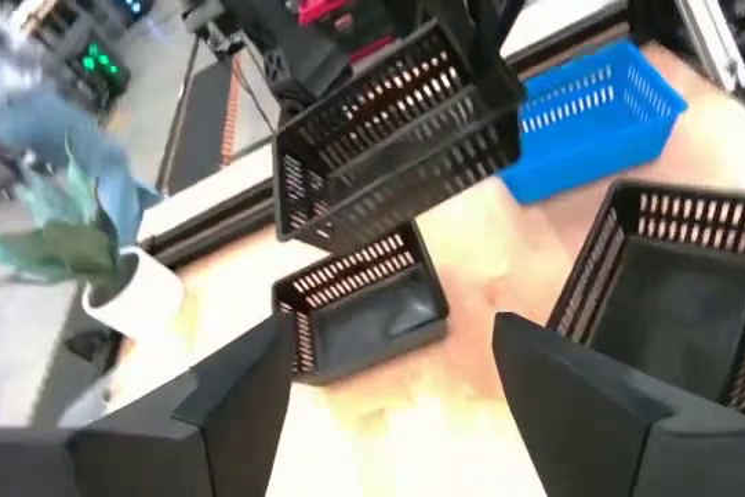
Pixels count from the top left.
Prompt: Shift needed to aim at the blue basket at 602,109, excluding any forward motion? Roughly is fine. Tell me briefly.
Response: Just 9 in right and 2 in up.

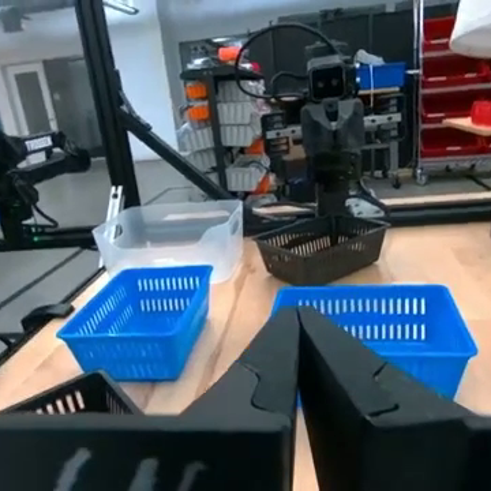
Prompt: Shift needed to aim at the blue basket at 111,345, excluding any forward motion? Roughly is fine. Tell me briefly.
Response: Just 5 in left and 6 in down.

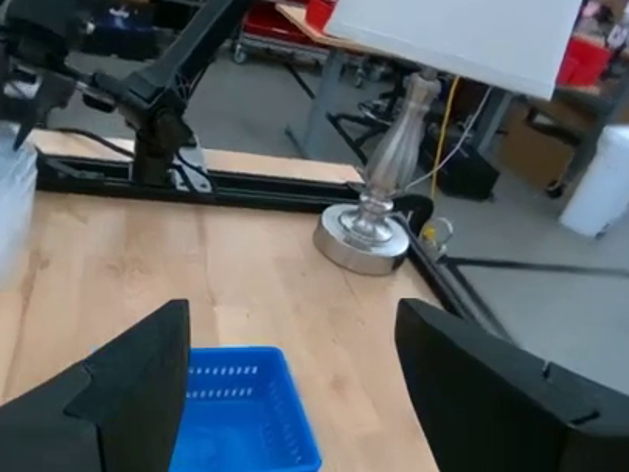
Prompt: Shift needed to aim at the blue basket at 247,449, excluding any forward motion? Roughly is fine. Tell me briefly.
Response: Just 0 in left and 10 in down.

